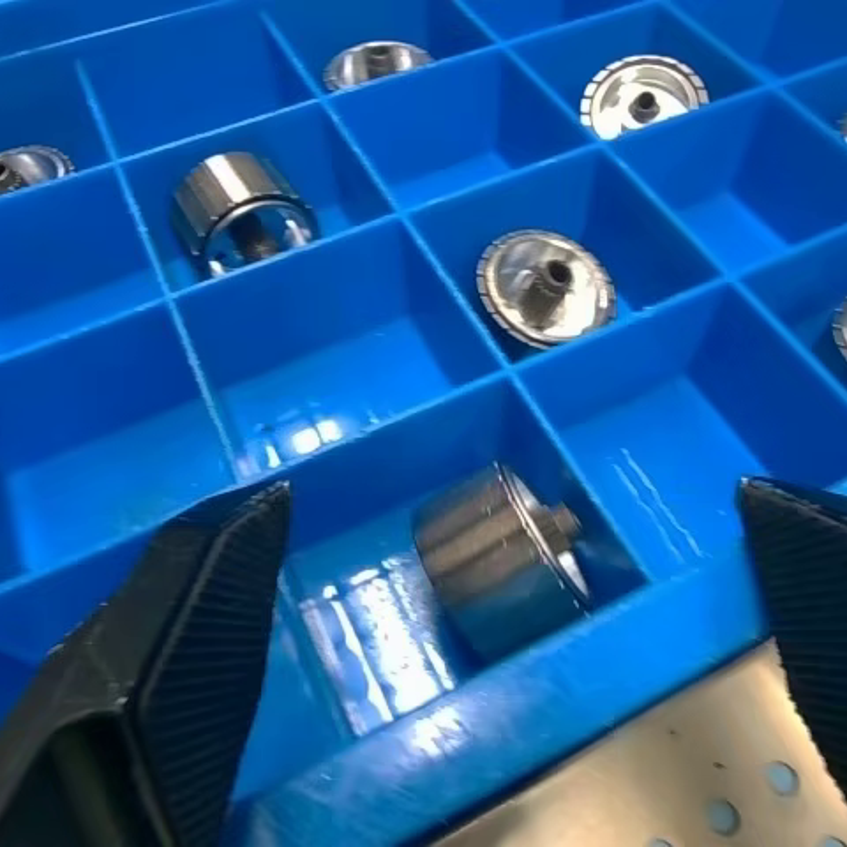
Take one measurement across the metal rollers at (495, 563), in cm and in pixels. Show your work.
Physical size ~ 3.0 cm
Endpoints: (434, 596), (577, 520)
Size in pixels = sqrt((577 - 434)**2 + (596 - 520)**2) = 162 px
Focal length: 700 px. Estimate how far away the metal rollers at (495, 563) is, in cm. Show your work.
Depth = focal length * physical size / size in pixels = 700 * 3.0 / 162 = 13.0 cm
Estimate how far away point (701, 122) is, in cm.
17.9
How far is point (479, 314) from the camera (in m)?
0.17
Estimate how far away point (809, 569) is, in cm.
8.4
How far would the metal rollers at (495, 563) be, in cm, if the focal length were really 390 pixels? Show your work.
Depth = focal length * physical size / size in pixels = 390 * 3.0 / 162 = 7.2 cm
